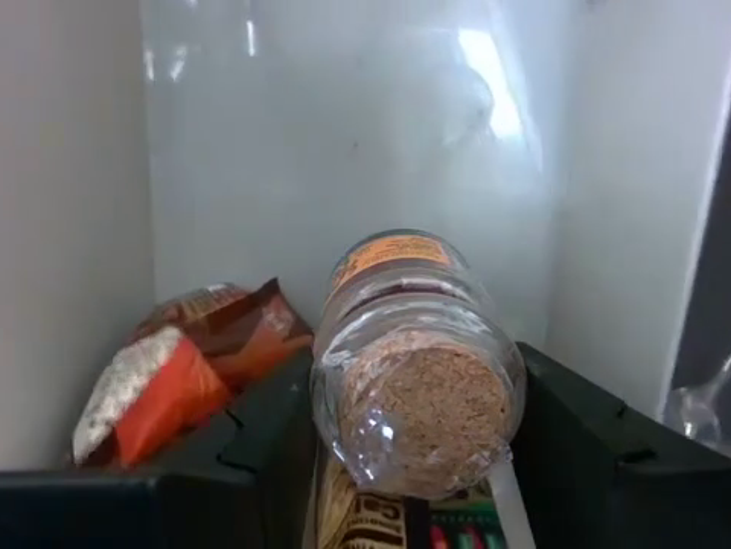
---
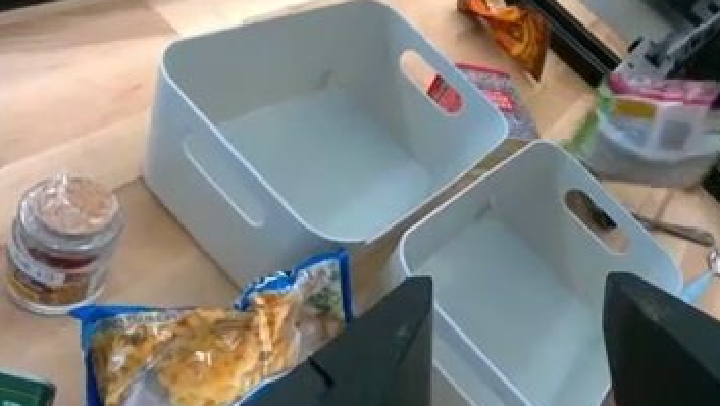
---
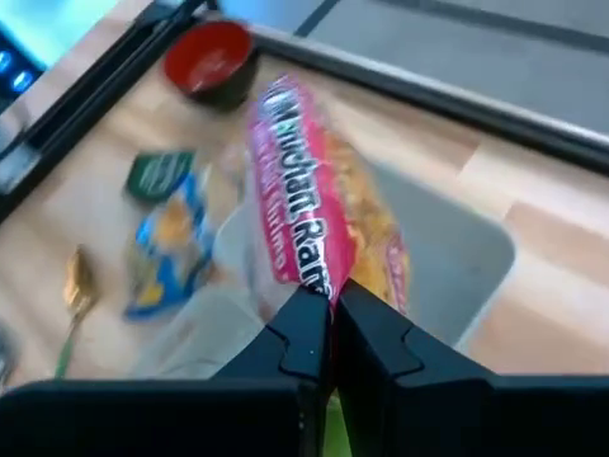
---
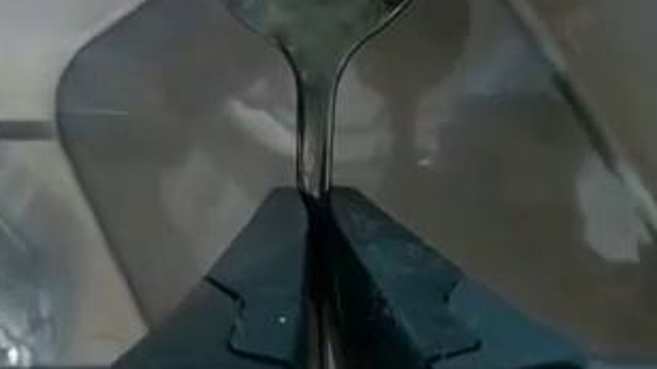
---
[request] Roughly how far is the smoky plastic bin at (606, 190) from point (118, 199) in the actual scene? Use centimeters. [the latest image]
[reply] Approximately 12.0 cm.
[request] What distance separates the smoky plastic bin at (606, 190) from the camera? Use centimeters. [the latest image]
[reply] Maybe 15.8 cm.
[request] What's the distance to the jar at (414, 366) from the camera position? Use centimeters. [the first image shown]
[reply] Looks like 7.5 cm.
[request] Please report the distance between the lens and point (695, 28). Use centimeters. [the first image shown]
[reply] I'd say 9.3 cm.
